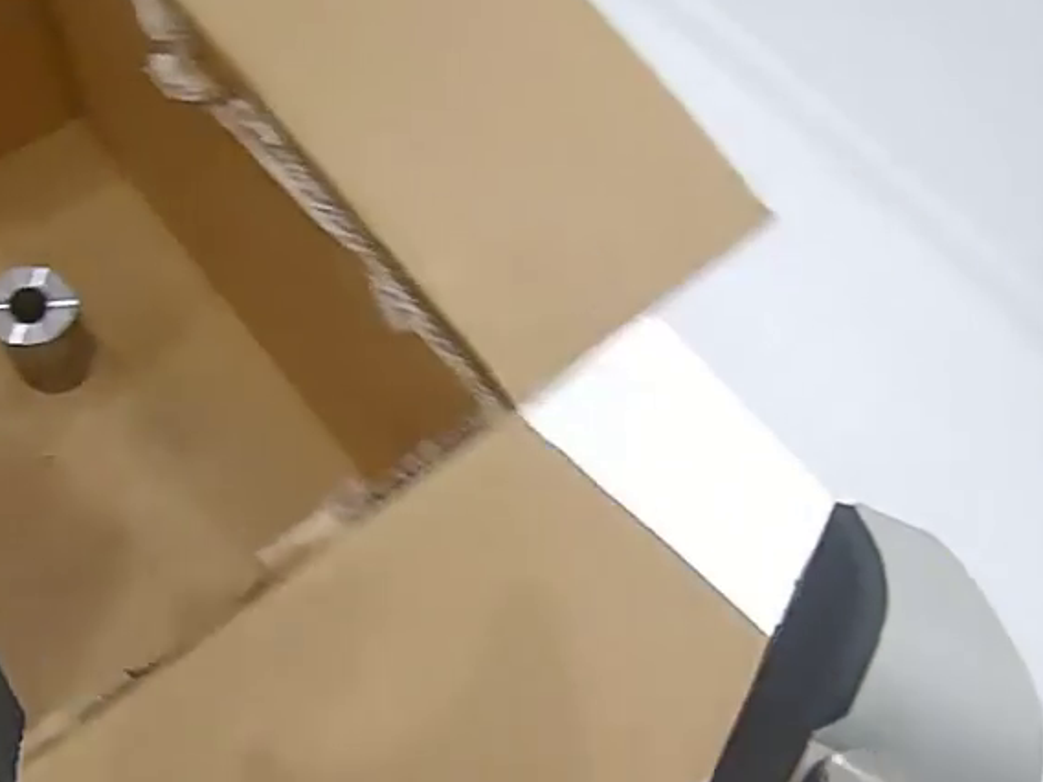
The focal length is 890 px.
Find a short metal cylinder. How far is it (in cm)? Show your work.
Pixel: (30, 311)
Edges: (2, 272), (80, 381)
Span in the image = sqrt((80 - 2)^2 + (381 - 272)^2) = 134 px
Physical span ≈ 6.0 cm
Depth = focal length * physical span / span in the image = 890 * 6.0 / 134 = 39.9 cm
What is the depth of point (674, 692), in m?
0.251
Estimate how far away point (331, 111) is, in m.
0.315
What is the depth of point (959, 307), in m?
1.362
